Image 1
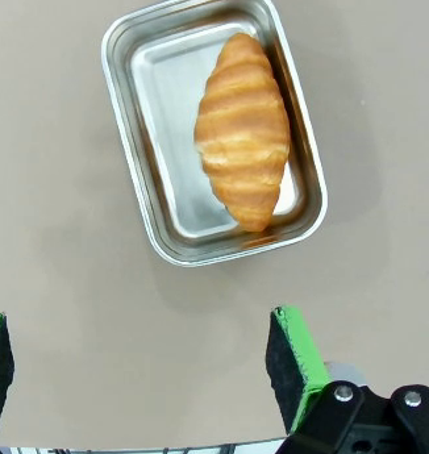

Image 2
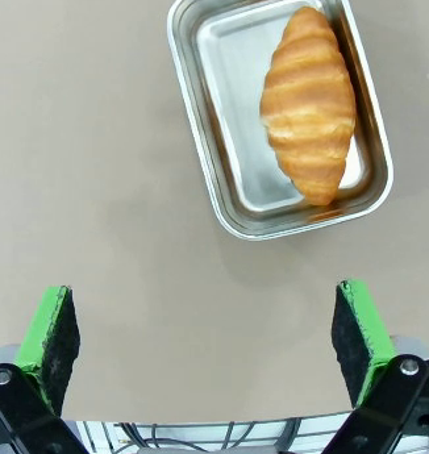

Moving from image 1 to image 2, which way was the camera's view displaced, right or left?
left
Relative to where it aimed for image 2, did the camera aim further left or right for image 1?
right
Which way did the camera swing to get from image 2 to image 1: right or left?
right
